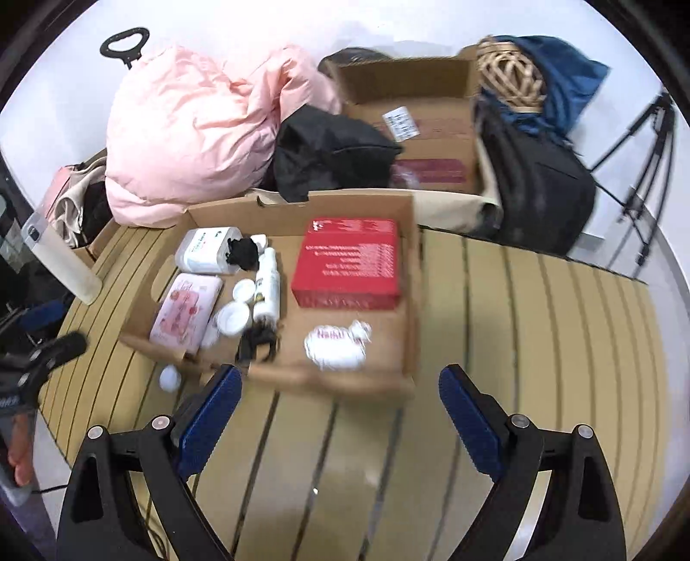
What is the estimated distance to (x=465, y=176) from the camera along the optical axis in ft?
1.278

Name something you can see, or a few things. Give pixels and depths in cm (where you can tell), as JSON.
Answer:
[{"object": "cable", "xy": [256, 341]}, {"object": "crumpled white wrapper", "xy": [338, 345], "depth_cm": 25.2}]

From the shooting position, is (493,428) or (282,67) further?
(282,67)

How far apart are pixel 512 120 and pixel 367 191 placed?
470mm

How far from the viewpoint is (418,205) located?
0.338 meters

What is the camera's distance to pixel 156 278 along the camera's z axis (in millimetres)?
348

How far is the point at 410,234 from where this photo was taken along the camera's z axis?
0.253 meters

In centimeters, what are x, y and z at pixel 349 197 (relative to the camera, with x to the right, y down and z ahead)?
(1.0, -10.4, 28.1)

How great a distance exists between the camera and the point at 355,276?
0.820 feet

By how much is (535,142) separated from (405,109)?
12.28 inches

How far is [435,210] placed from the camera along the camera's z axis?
13.28 inches

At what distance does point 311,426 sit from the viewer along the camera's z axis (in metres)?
0.216

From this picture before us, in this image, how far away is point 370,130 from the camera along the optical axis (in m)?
0.274

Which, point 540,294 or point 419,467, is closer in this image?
point 419,467

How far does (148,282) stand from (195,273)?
0.066 metres

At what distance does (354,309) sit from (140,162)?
1.297 ft

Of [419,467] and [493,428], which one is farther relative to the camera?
[419,467]

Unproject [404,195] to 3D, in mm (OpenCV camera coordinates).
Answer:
(69, -104, 268)
